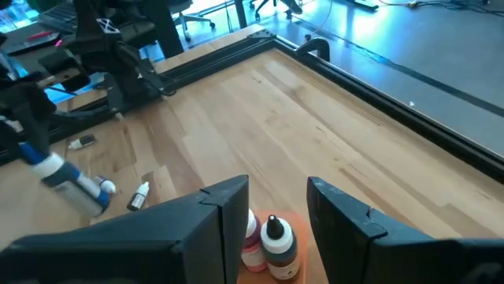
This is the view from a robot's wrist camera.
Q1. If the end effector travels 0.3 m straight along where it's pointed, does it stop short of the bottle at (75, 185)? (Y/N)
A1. N.

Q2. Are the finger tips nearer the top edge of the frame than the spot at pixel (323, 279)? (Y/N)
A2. Y.

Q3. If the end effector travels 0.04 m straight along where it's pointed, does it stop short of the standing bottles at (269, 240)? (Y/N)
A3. Y.

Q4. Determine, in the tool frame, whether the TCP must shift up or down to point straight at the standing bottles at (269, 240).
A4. Down.

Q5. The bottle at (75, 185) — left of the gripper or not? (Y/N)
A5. Y.

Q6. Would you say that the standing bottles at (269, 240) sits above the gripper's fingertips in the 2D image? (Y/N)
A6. N.

